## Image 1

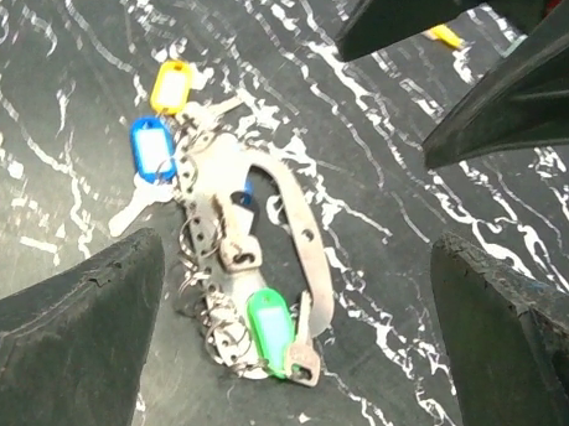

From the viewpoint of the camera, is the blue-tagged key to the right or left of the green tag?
left
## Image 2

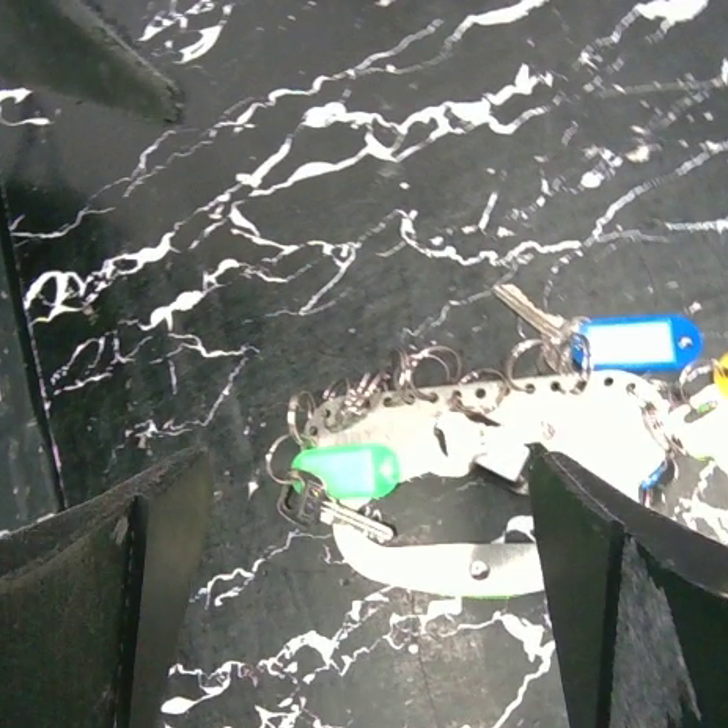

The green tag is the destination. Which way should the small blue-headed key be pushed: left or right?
left
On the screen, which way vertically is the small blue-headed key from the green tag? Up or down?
up
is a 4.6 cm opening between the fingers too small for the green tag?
no
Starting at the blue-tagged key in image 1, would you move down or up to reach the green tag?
down
